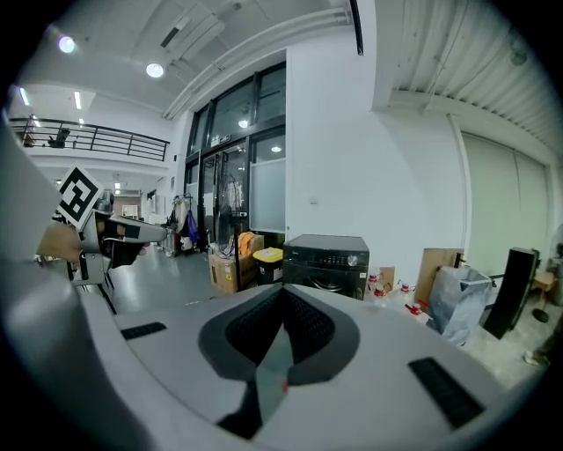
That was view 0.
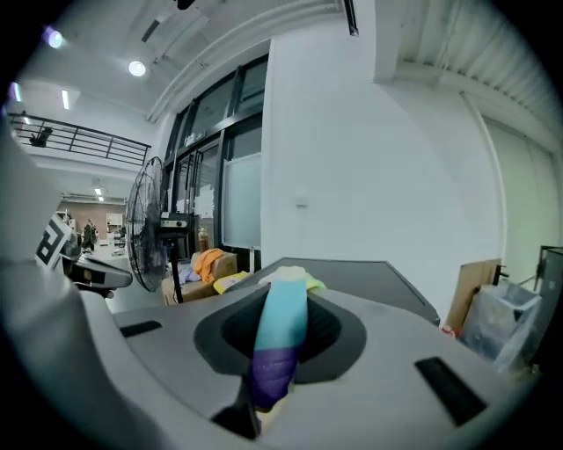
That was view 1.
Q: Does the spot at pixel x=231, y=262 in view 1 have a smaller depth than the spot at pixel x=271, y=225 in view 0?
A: Yes
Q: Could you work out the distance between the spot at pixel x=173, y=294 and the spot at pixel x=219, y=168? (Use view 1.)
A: 1.72 metres
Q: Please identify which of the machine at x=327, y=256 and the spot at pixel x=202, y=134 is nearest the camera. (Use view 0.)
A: The machine at x=327, y=256
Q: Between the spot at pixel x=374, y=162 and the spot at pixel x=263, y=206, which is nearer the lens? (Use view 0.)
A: The spot at pixel x=374, y=162
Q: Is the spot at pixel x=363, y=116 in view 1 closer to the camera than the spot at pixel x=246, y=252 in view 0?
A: Yes
